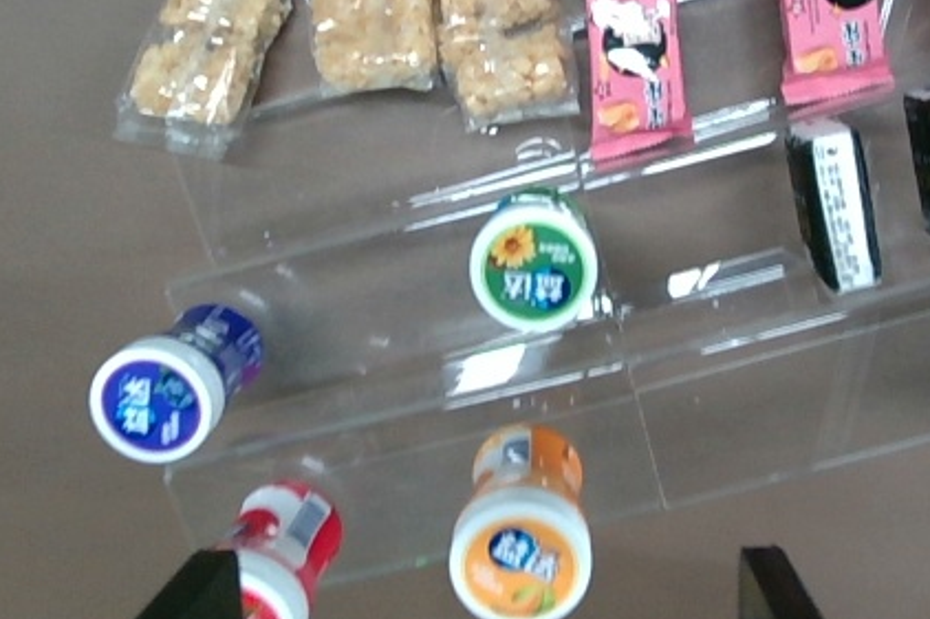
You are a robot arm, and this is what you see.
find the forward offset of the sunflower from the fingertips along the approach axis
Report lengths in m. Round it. 0.22 meters
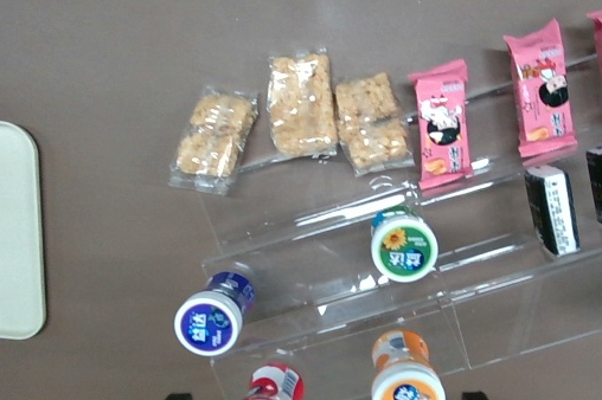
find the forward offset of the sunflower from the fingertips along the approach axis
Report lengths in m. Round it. 0.23 meters
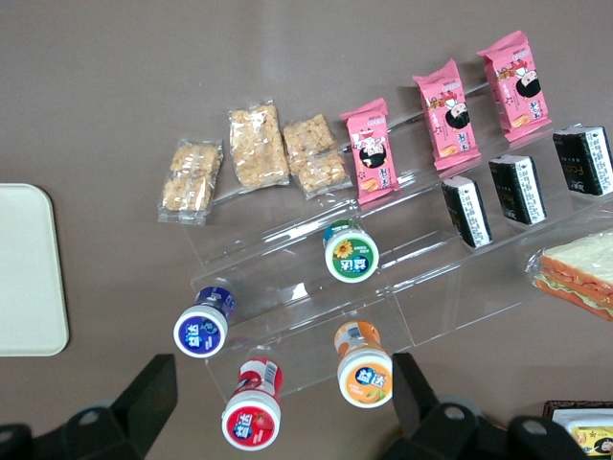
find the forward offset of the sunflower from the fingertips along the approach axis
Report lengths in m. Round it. 0.23 meters
